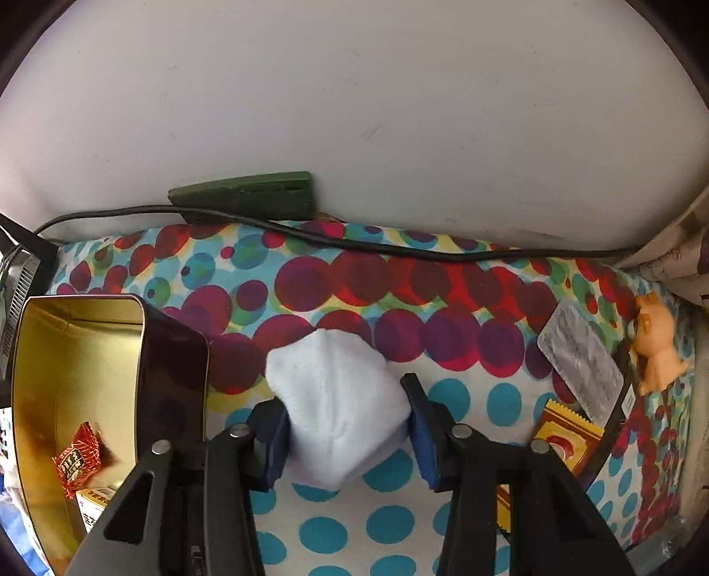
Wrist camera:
Range to pixel (x=141, y=401)? Roughly is fine.
=> 0.07 m
I want the one farther from the camera, pixel (x=385, y=444) or pixel (x=441, y=325).
=> pixel (x=441, y=325)
Range to pixel (x=415, y=157)? Roughly is fine.
=> 0.12 m
Could you estimate how far pixel (x=313, y=312) is from the camera? Roughly is fine.
=> 0.14 m
So how far away from us is pixel (x=414, y=195) in this picture? Roughly is fine.
=> 0.14 m
Between pixel (x=414, y=195) and pixel (x=385, y=444), how far is it? Roughly is fine.
=> 0.12 m
Find the real distance, not the image one, between pixel (x=415, y=157) and pixel (x=195, y=311). Roughly is fine.
=> 0.15 m
